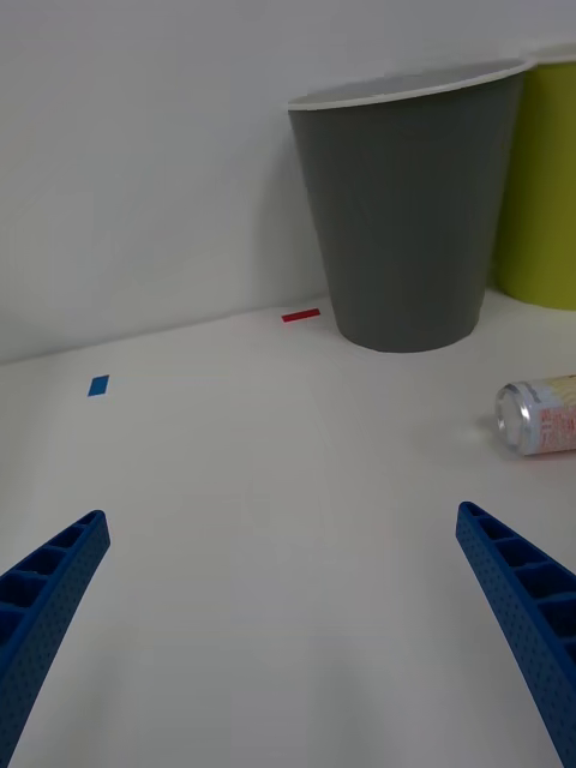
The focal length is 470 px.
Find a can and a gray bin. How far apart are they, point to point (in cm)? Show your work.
Can: at (545, 414), depth ~ 31.6 cm
Gray bin: at (407, 216), depth ~ 38.6 cm
Difference across the image ~ 17.5 cm
Depth difference = 38.6 - 31.6 = 7.0 cm
Straight-line distance = sqrt(difference across the image**2 + depth difference**2) = sqrt(17.5**2 + 7.0**2) = 18.8 cm
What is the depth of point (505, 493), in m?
0.322
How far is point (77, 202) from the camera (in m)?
0.499
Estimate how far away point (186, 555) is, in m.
0.320
